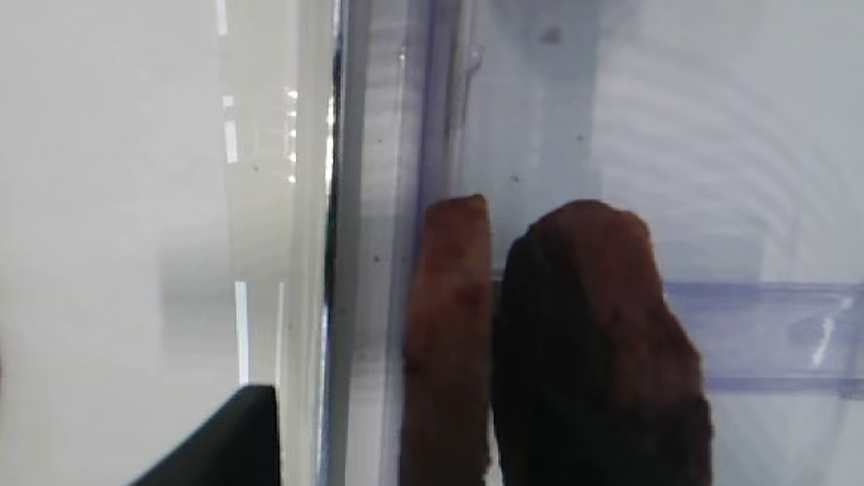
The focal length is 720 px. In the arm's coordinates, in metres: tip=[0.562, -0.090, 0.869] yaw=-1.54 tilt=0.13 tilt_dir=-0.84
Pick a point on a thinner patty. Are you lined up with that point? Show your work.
Thinner patty: at (439, 425)
Where the gripper would land: (401, 424)
Error right in the picture ≈ 0.006 m
Error up in the picture ≈ 0.000 m
Picture right, in the arm's axes = (cos(yaw), sin(yaw)) = (cos(-1.54), sin(-1.54)) = (0.031, -1.000)
Picture up, in the arm's axes = (-sin(yaw), cos(yaw)) = (1.000, 0.031)
Move = error right · picture right + error up · picture up = 0.006 · (0.031, -1.000) + 0.000 · (1.000, 0.031) = (0.000, -0.006) m
Target = tip + move = (0.562, -0.090) + (0.000, -0.006) = (0.562, -0.096) m
Length of the move = √(0.000² + (-0.006)²) = 0.006 m
Lined up (within 0.02 m)? 0.006 < 0.02, so yes
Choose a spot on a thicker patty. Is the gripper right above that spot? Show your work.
Thicker patty: at (595, 308)
Where the gripper would land: (401, 424)
Error right in the picture ≈ 0.034 m
Error up in the picture ≈ 0.019 m
Picture right, in the arm's axes = (cos(yaw), sin(yaw)) = (cos(-1.54), sin(-1.54)) = (0.031, -1.000)
Picture up, in the arm's axes = (-sin(yaw), cos(yaw)) = (1.000, 0.031)
Move = error right · picture right + error up · picture up = 0.034 · (0.031, -1.000) + 0.019 · (1.000, 0.031) = (0.020, -0.033) m
Target = tip + move = (0.562, -0.090) + (0.020, -0.033) = (0.582, -0.123) m
Length of the move = √(0.020² + (-0.033)²) = 0.039 m
Lined up (within 0.02 m)? 0.039 ≥ 0.02, so no
